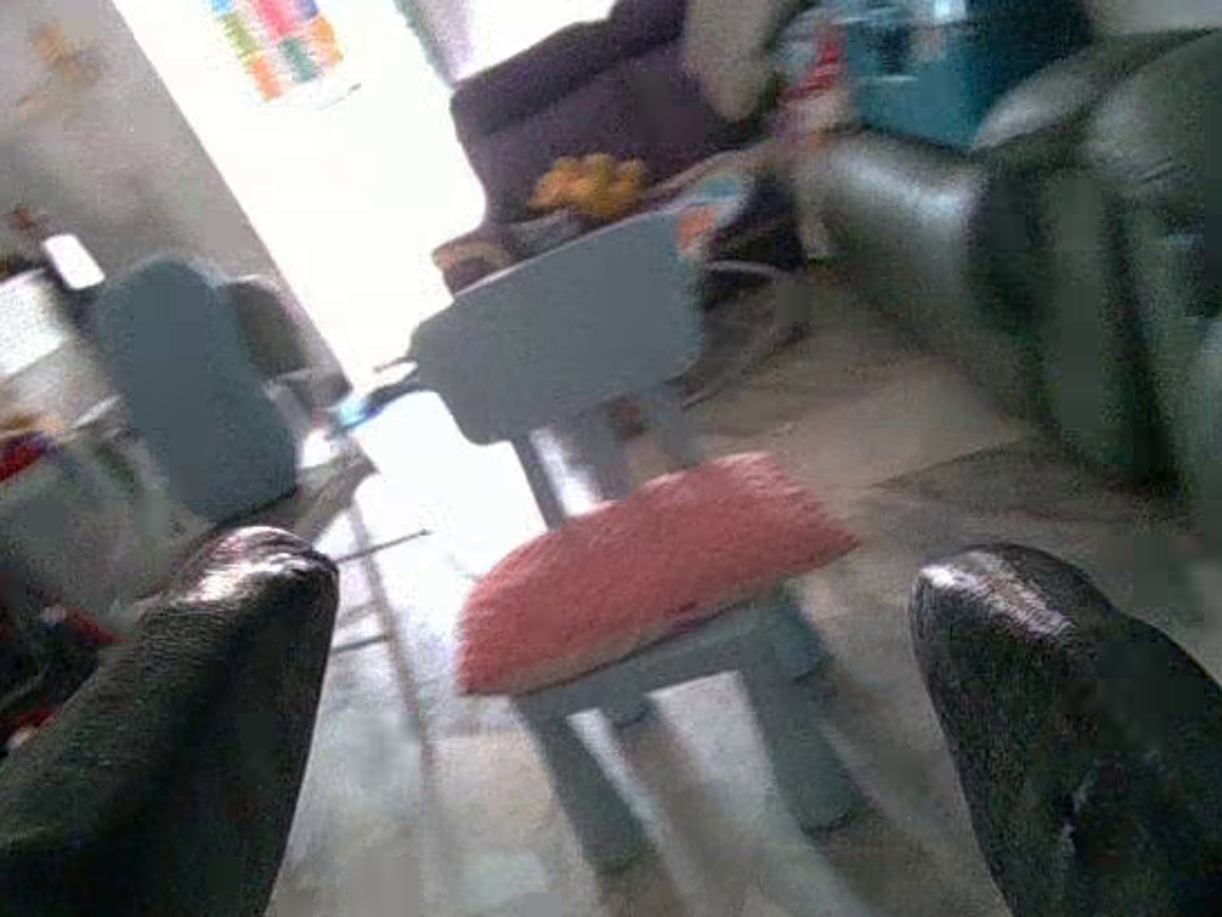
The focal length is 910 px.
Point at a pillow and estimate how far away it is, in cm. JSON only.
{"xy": [708, 536], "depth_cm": 92.5}
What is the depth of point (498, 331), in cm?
105.7
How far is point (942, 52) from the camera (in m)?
1.163
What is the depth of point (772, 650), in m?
0.915
